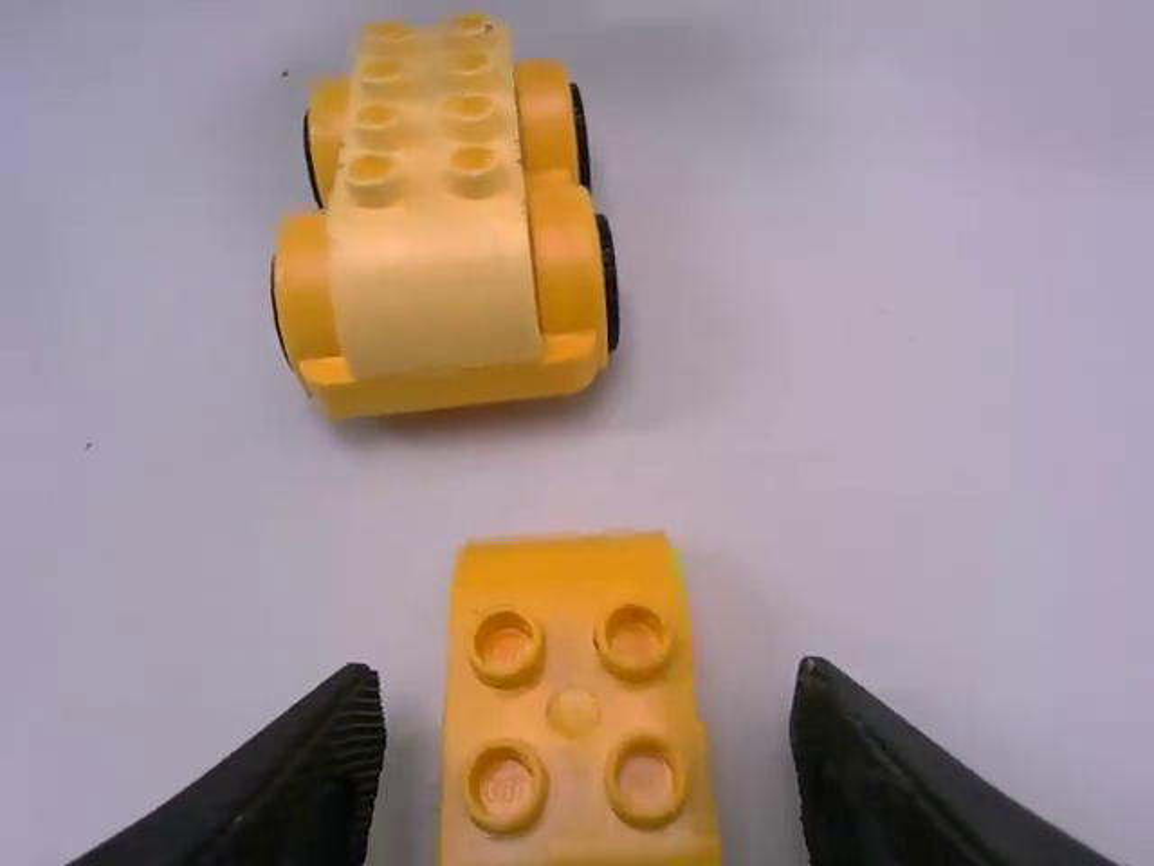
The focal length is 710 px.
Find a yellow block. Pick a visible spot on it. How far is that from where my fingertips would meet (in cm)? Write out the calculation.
Where the fingertips would meet: at (584, 700), depth: about 9.5 cm
Yellow block: at (574, 749), depth: about 8.1 cm
Ahead = object depth - fingertip depth = 8.1 - 9.5 = -1.4 cm
Right of the fingertips: about -0.1 cm
Down from the fingertips: about 0.0 cm
Straight-line distance = sqrt(ahead^2 + right^2 + down^2) = sqrt((-1.4)^2 + (-0.1)^2 + 0.0^2) = 1.4 cm
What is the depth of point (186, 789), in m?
0.062
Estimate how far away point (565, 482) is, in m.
0.130
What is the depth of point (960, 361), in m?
0.145
